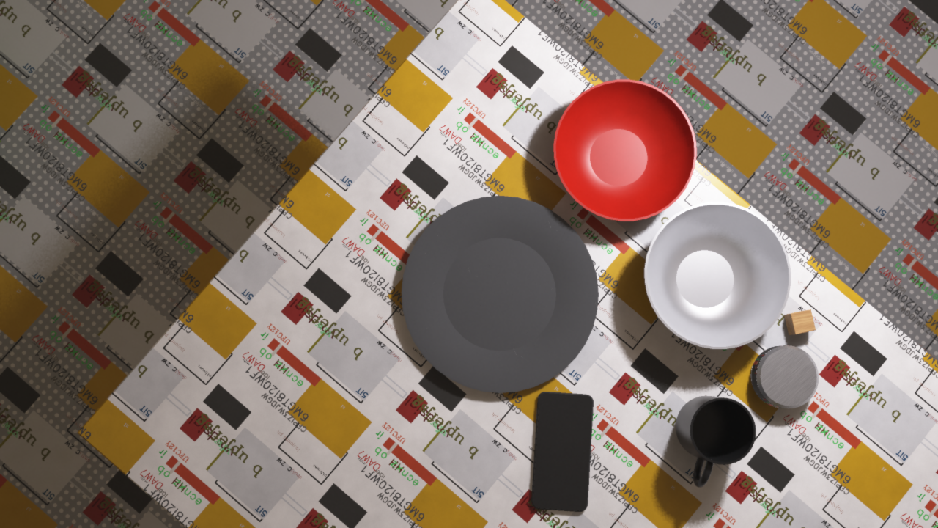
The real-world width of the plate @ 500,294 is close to 0.27 metres.
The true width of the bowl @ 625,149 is 0.19 metres.
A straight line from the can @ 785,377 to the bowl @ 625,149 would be 0.38 metres long.
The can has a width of 0.09 metres.
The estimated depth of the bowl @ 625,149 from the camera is 1.50 metres.
